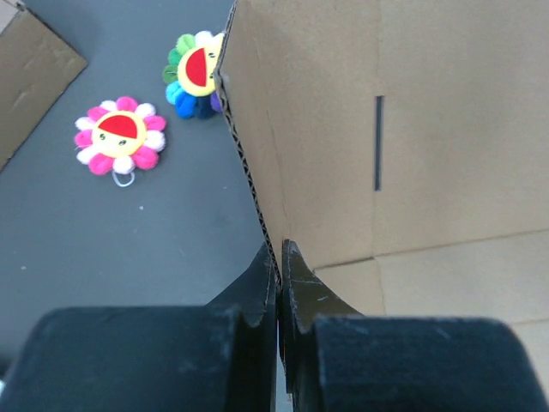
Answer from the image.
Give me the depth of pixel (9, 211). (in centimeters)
26.9

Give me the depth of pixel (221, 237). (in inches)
9.8

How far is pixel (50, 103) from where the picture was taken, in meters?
0.276

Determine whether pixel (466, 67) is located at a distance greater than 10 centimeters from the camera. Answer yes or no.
yes

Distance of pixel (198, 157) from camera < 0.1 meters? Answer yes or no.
no

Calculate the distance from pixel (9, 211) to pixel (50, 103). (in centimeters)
9.5

